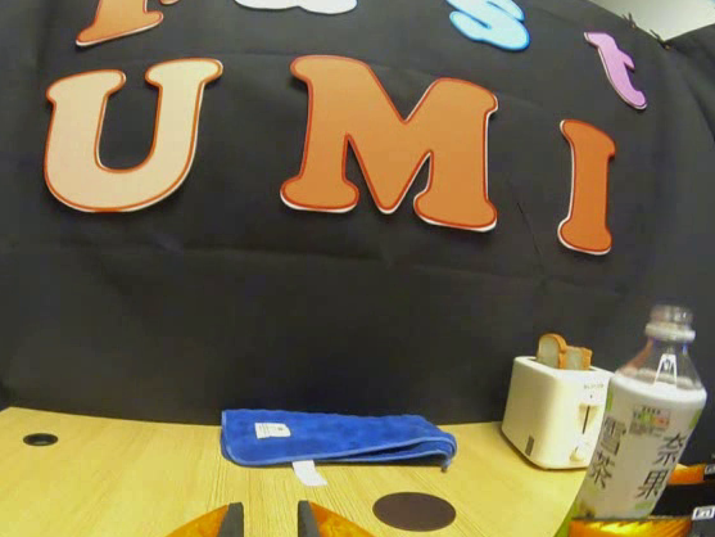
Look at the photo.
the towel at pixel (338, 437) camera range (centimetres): 55
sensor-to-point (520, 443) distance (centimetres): 57
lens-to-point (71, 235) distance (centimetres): 54
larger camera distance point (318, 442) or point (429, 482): point (318, 442)
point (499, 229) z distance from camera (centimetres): 70
